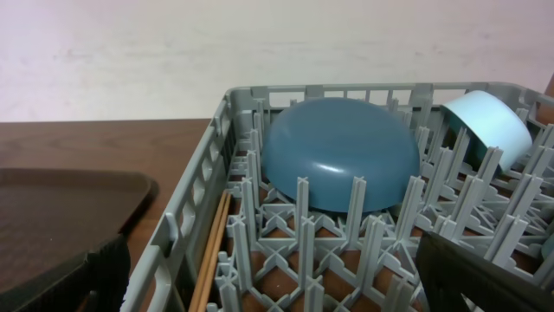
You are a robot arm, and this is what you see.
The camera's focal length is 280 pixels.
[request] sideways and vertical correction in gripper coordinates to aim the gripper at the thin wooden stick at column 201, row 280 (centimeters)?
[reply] Left by 6.5 centimetres, then down by 13.2 centimetres.
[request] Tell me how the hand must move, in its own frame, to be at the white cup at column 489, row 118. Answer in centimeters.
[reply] Right by 25.3 centimetres, then down by 2.6 centimetres, then forward by 24.7 centimetres.
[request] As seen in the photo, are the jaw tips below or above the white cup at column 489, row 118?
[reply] Below.
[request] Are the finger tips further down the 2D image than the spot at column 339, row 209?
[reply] Yes.
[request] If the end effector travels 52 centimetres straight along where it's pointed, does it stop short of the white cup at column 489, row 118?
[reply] No.
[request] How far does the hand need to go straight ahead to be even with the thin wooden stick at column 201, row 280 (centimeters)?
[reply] About 10.7 centimetres.
